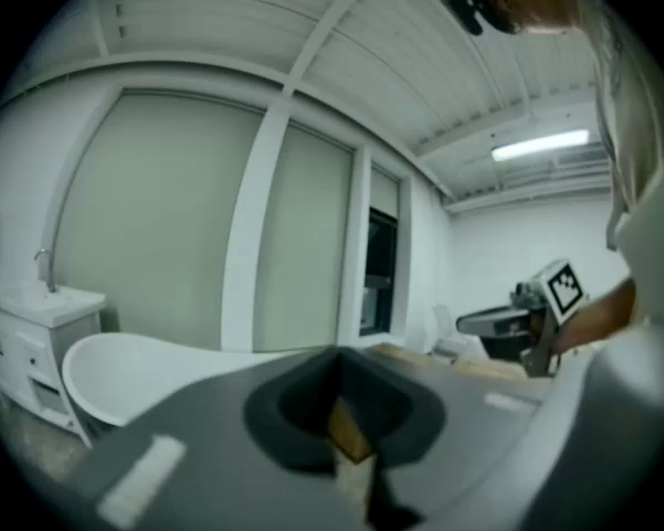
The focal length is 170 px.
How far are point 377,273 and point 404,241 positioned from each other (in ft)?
1.773

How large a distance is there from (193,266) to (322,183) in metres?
1.257

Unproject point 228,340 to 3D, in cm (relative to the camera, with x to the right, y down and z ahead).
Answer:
(-66.8, 48.1, 92.3)

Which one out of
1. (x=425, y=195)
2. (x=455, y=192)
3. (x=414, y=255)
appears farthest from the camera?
(x=455, y=192)

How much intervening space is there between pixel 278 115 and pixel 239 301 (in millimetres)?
1506

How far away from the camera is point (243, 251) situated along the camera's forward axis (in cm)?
99.9

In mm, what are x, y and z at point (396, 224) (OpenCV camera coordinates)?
(849, -546, 2091)

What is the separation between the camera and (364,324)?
2.144 meters

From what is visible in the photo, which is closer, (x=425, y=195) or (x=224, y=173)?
(x=224, y=173)

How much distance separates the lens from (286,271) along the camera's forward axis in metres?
1.308

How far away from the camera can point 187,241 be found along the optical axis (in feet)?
3.001

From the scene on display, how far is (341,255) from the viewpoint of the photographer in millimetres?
1579

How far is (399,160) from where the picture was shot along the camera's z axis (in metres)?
1.843

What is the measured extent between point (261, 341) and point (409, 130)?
103.30 inches

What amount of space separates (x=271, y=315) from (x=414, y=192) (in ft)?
7.341

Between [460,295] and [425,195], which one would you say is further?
[460,295]

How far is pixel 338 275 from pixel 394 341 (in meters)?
1.067

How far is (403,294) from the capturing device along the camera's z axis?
1.916 meters

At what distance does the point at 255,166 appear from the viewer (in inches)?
40.24

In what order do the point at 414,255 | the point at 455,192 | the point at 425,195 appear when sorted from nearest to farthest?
1. the point at 414,255
2. the point at 425,195
3. the point at 455,192

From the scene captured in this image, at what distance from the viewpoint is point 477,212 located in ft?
7.718

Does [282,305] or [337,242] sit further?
[337,242]

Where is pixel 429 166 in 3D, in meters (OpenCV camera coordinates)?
(1.347, -1.394, 1.915)
